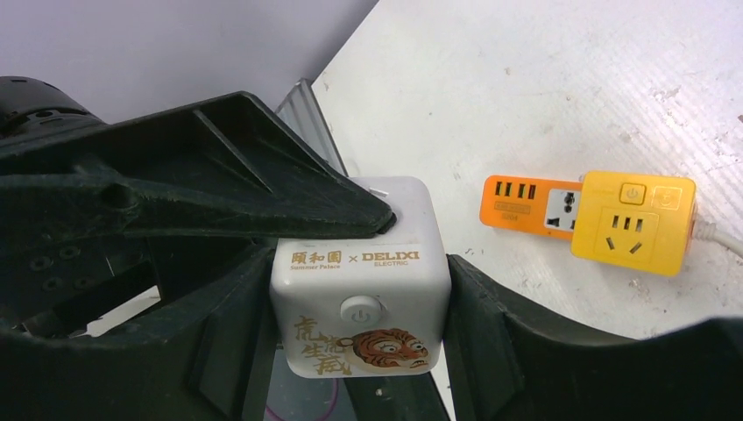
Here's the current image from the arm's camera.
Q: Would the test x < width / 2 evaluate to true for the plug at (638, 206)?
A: no
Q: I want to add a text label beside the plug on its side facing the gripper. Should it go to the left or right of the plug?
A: left
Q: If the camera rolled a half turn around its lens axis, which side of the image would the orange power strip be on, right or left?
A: left
